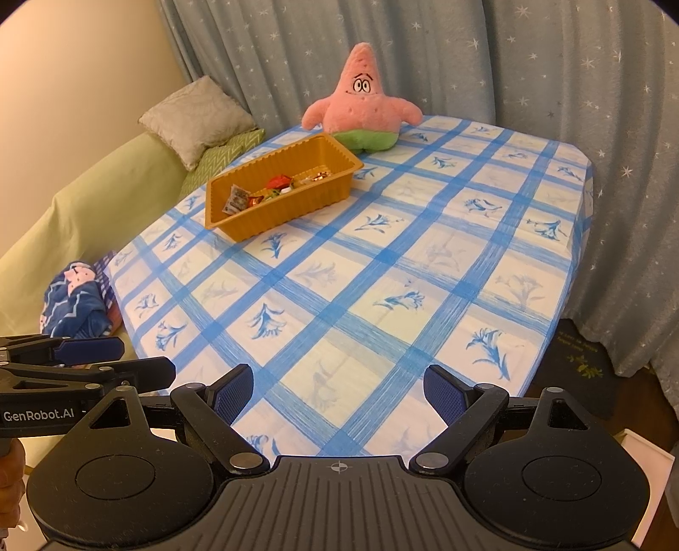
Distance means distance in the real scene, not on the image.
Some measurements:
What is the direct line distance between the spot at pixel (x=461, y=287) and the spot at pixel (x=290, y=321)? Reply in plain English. It comes to 212 mm.
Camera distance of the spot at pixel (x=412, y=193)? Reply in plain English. Depth: 506 mm.
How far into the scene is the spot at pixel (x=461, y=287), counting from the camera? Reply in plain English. 360 mm from the camera.
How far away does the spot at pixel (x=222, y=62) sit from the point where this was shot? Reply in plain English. About 1161 mm.
